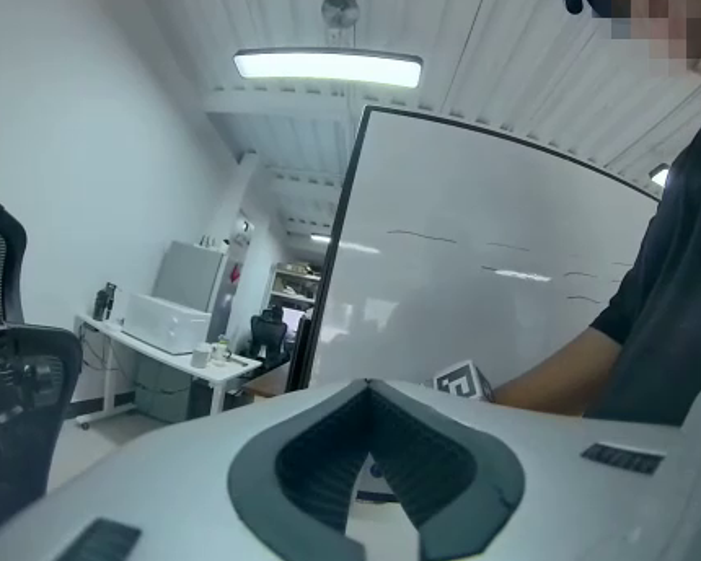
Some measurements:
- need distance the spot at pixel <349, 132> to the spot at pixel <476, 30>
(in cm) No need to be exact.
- A string stretched from the spot at pixel <349, 132> to the spot at pixel <476, 30> would measure 134 cm.
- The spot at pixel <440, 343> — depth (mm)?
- The distance between the lens and the spot at pixel <440, 343> is 455 mm.
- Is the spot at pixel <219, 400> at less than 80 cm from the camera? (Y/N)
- N
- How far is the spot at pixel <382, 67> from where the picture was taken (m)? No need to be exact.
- The estimated depth of the spot at pixel <382, 67> from the camera is 1.06 m.
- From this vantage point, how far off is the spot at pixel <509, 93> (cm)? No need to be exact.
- The range from the camera to the spot at pixel <509, 93> is 131 cm.
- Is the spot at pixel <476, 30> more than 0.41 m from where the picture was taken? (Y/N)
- Y
